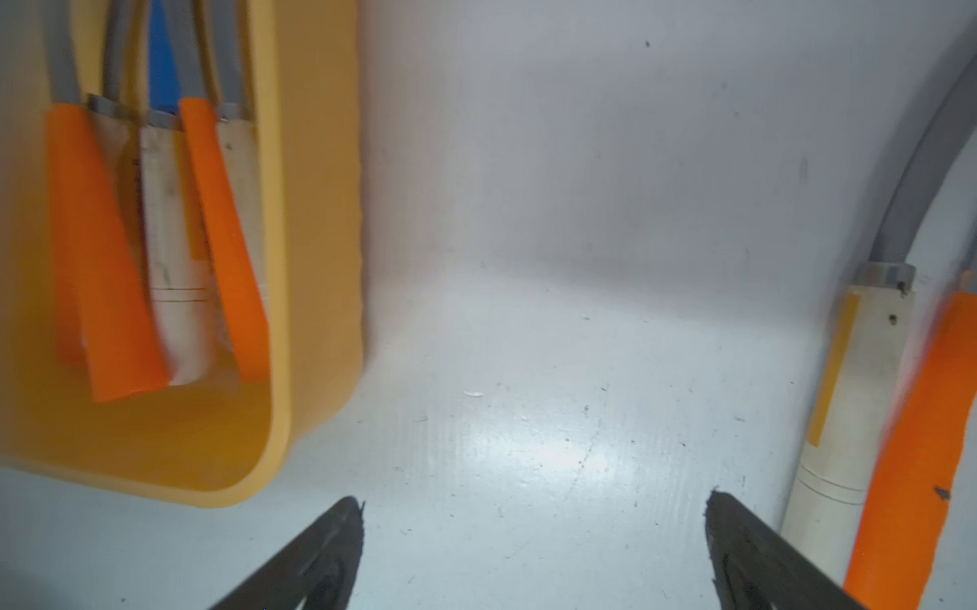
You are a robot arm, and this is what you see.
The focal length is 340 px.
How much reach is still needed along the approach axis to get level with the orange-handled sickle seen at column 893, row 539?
26 mm

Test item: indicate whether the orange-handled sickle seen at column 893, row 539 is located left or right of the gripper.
Right

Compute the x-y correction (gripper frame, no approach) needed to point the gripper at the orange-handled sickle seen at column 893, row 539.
Right by 159 mm; down by 54 mm

